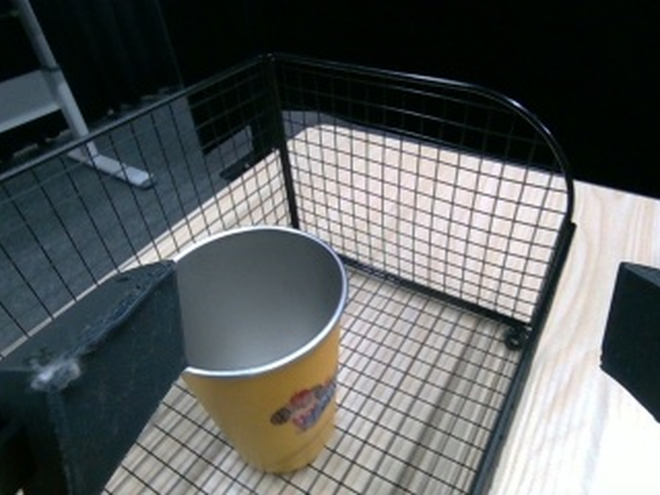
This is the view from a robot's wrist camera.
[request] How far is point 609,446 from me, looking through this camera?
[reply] It's roughly 0.243 m from the lens.
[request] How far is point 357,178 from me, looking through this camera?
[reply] It's roughly 0.488 m from the lens.
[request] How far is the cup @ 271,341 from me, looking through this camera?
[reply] It's roughly 0.264 m from the lens.
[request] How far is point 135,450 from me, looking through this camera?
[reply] It's roughly 0.266 m from the lens.
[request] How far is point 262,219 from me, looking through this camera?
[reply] It's roughly 0.435 m from the lens.
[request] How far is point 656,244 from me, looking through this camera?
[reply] It's roughly 0.365 m from the lens.
